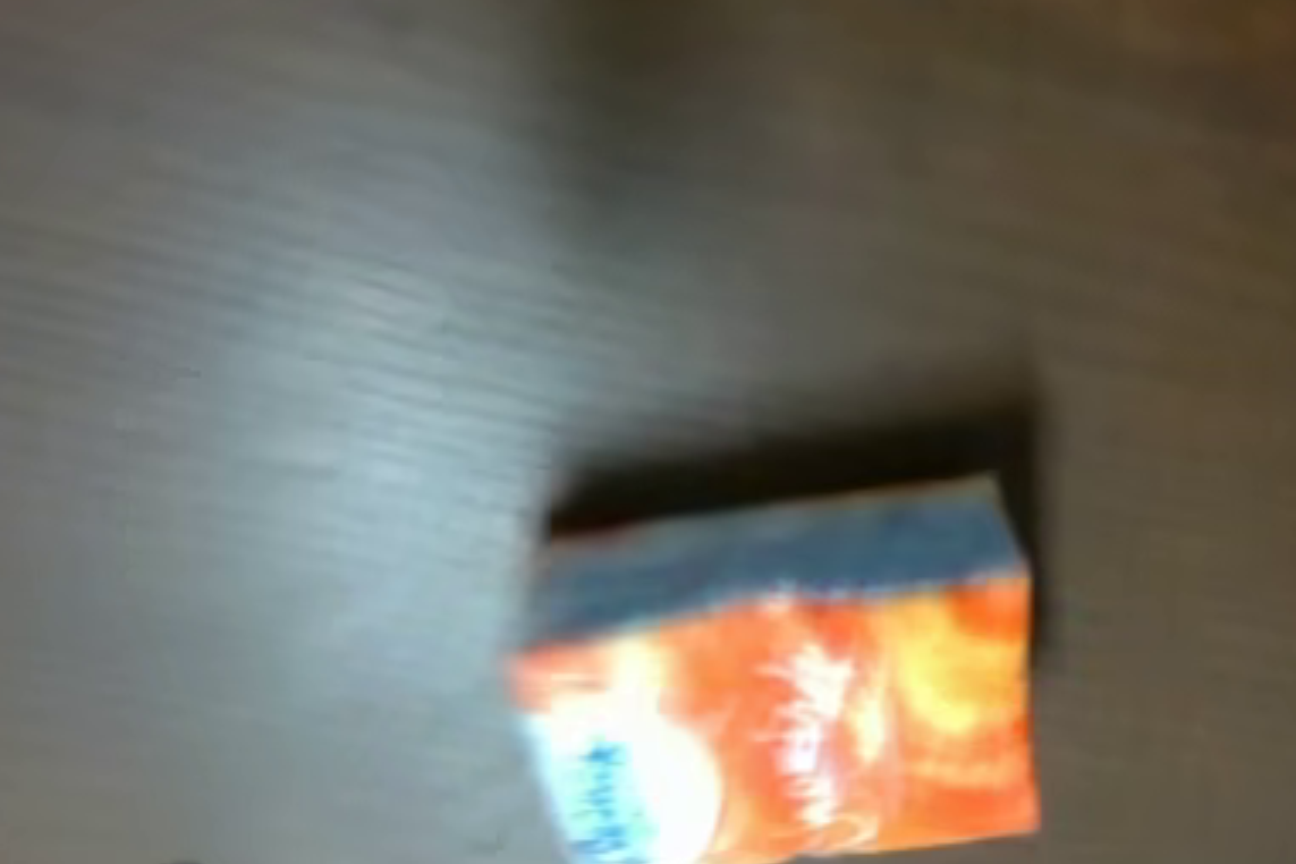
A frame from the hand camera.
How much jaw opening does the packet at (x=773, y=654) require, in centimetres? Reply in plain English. In reality, the packet at (x=773, y=654) is 7.1 cm wide.
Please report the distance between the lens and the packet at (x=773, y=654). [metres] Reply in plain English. From the viewpoint of this photo, the packet at (x=773, y=654) is 0.154 m away.
